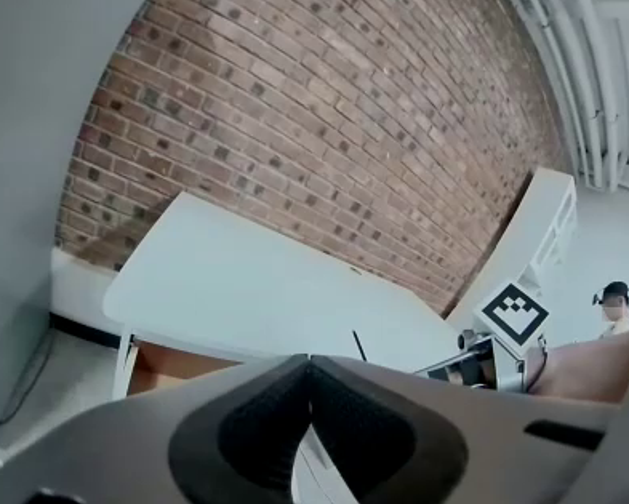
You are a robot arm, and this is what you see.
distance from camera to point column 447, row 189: 114 centimeters
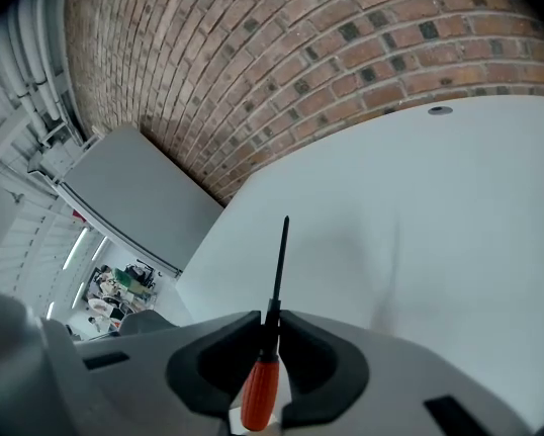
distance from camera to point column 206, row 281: 34 centimeters
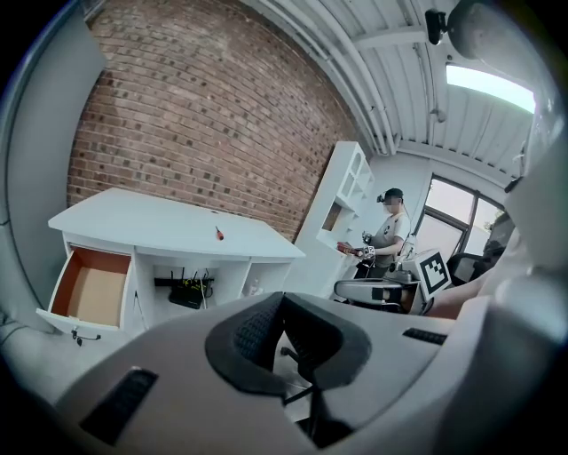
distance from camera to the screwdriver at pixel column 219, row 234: 59 centimeters
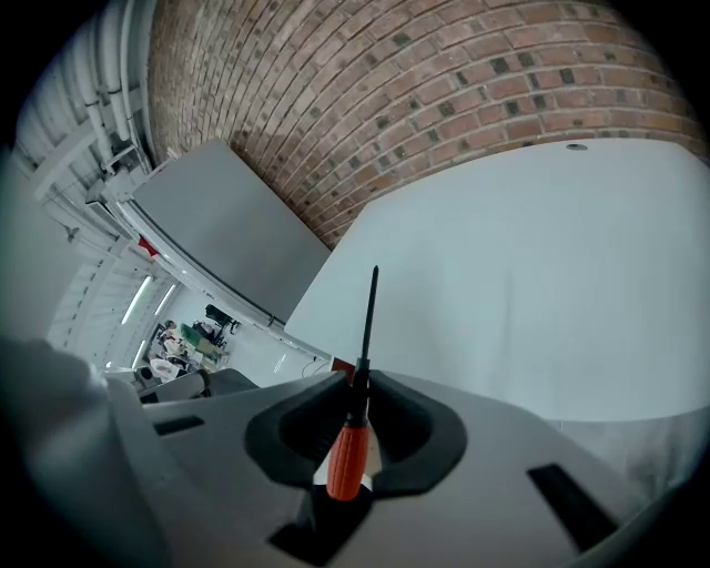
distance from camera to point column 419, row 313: 22 centimeters
